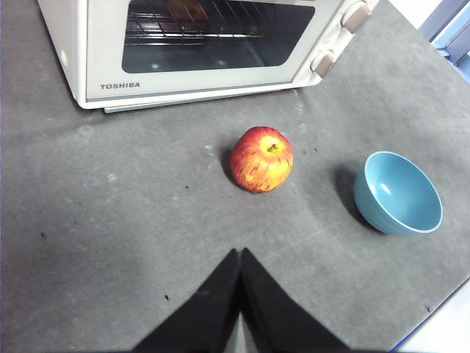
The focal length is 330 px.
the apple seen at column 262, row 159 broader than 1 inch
yes
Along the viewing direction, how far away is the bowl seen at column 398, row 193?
The bowl seen at column 398, row 193 sits about 19.3 inches away.
